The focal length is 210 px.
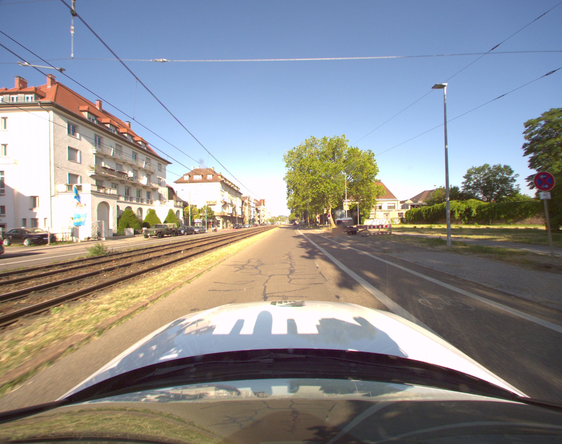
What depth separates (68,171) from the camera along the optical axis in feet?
88.4

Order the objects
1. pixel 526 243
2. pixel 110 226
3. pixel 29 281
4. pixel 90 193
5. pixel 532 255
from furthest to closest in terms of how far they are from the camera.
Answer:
pixel 110 226, pixel 90 193, pixel 526 243, pixel 532 255, pixel 29 281

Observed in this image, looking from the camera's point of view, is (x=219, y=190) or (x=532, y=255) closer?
(x=532, y=255)

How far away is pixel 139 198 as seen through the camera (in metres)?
39.6

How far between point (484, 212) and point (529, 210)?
561cm

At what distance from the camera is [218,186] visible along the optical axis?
68329mm

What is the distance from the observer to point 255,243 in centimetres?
1514

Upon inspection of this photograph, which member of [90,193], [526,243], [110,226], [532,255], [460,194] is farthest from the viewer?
[460,194]

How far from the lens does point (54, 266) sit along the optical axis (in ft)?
27.4

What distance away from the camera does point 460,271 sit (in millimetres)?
6548

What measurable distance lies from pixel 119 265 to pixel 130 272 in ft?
2.68

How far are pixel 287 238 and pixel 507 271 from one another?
1572 cm

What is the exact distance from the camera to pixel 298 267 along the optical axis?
7195 millimetres

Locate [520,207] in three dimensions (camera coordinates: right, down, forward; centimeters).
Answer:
(3670, -200, 3281)

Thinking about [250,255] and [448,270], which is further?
[250,255]

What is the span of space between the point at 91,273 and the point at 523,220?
50461 mm

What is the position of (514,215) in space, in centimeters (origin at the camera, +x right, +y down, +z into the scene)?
(3676, -77, 3368)

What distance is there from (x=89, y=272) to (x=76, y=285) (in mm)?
1964

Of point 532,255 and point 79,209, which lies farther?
point 79,209

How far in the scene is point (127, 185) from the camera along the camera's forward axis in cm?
3685

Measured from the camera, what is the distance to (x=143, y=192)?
135 feet

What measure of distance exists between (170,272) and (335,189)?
31511 millimetres

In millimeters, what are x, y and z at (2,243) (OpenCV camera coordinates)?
(-16971, 1361, 12651)
